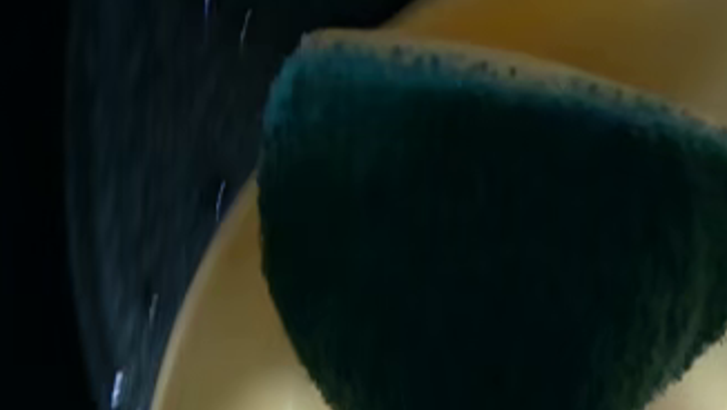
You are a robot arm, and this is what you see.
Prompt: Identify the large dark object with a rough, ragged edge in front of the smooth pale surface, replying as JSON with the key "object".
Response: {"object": "sponge"}

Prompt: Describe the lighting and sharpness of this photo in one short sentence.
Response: The photo is dimly lit and rather blurry, with large areas in deep shadow.

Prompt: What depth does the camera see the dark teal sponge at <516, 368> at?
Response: 73 mm

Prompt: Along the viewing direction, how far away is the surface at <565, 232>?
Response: 73 mm

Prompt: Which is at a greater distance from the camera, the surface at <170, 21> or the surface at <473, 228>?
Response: the surface at <170, 21>

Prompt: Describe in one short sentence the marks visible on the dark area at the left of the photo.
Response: The dark area at the left has a few short, thin, bright streaks.

